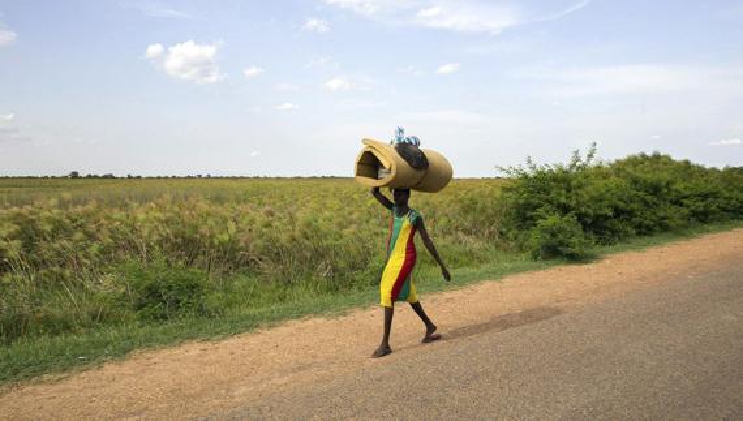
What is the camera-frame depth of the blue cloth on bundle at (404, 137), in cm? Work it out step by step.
Edges: (390, 140), (421, 142)
Actual size across the view ≈ 32.7 cm
Size in the image = √((421 - 390)² + (142 - 140)²) = 31 px
Focal length ≈ 530 px
Distance from the camera = focal length · actual size / size in the image = 530 · 32.7 / 31 = 559.1 cm
